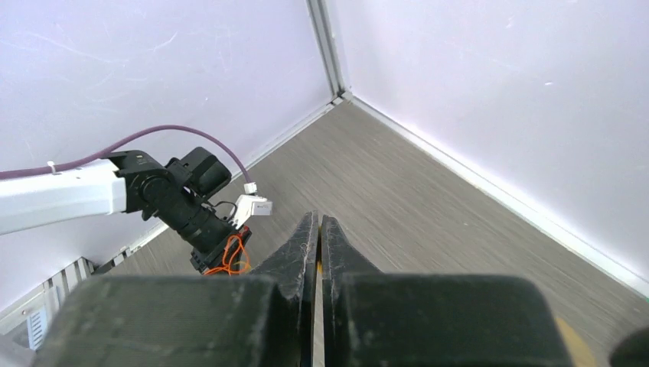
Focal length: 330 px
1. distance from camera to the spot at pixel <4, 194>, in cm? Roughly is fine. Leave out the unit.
32
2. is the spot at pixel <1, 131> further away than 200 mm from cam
Yes
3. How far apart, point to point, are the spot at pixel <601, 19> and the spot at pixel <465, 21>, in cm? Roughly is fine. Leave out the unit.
16
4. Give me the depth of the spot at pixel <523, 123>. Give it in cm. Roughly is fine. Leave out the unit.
48
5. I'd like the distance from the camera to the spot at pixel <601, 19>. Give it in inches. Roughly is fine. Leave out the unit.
13
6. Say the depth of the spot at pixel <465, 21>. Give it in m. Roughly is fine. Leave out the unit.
0.46
